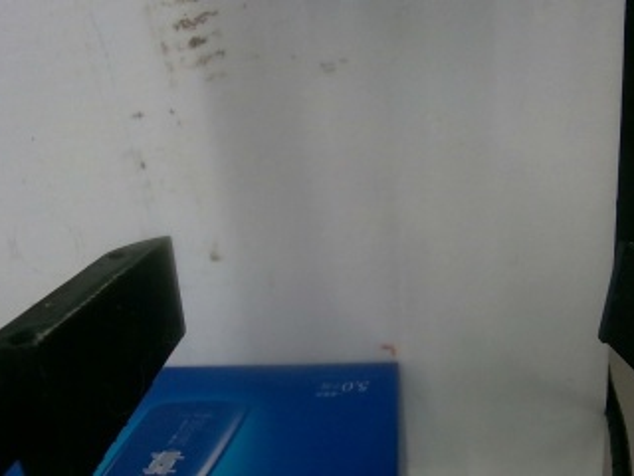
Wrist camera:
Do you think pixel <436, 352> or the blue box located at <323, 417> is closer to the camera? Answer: The blue box located at <323, 417>
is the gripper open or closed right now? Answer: the gripper is open, with its fingers wide apart.
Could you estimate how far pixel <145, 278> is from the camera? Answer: 85 millimetres
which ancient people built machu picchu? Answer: the inca
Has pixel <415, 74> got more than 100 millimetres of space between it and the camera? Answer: Yes
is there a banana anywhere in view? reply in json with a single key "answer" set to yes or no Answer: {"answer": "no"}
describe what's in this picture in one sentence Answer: a close view of a scuffed white surface with a shiny blue box at the bottom and dark gripper fingers at the left and right edges.
